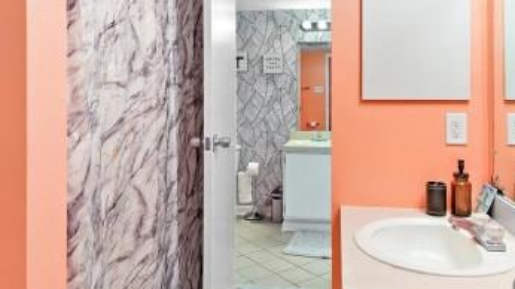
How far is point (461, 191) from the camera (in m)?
1.381
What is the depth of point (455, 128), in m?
1.475
